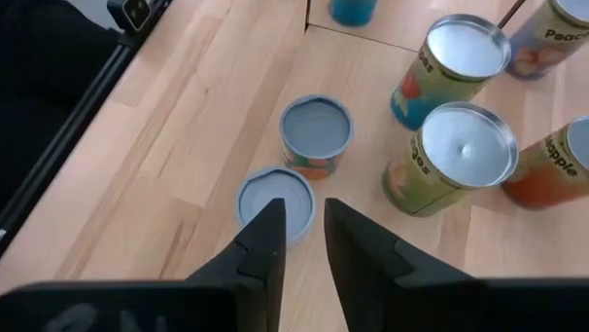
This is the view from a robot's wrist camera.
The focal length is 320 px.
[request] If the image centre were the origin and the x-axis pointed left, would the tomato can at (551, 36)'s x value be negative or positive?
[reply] negative
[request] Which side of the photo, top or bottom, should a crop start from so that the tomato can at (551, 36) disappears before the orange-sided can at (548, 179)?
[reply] top
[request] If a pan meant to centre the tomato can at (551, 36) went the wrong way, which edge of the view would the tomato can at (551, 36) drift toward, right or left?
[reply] right
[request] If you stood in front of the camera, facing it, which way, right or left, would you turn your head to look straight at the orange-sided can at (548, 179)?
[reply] left
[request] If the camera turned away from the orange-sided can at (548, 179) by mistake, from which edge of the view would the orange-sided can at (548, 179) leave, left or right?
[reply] right
